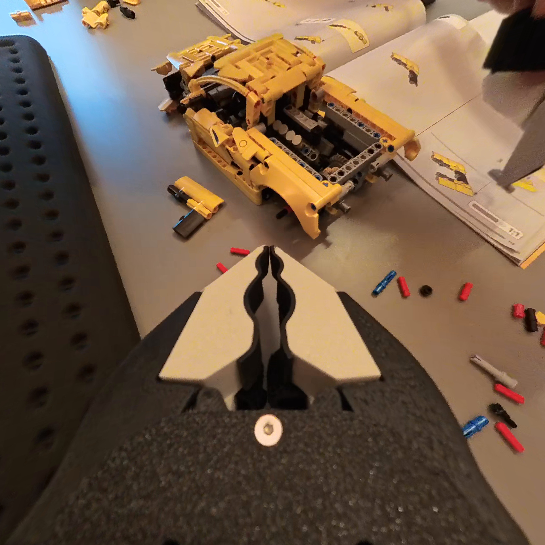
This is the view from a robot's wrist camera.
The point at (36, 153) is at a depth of 20 centimeters.
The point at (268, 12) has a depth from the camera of 32 centimeters.
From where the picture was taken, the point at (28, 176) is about 19 centimeters away.
